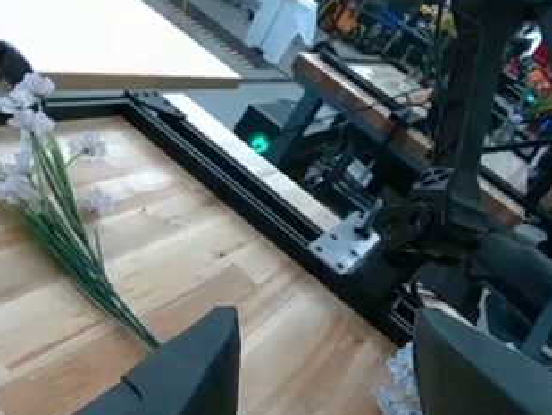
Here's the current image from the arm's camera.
Question: Which is the more distant of point [468, 197] and point [174, 319]?
Answer: Of point [468, 197] and point [174, 319], the one sitting further away is point [468, 197].

Question: what's the real distance point [134, 156] to point [215, 278]
(in meters)
Answer: The distance of point [134, 156] from point [215, 278] is about 0.191 m.

Question: I'd like to know the distance between point [468, 197] and point [306, 67]. (in meters)
Answer: From point [468, 197] to point [306, 67] it is 1.175 m.

Question: Checking: how far is point [306, 67] from my camera right now, in meters?
Answer: The distance between the lens and point [306, 67] is 1.682 m.

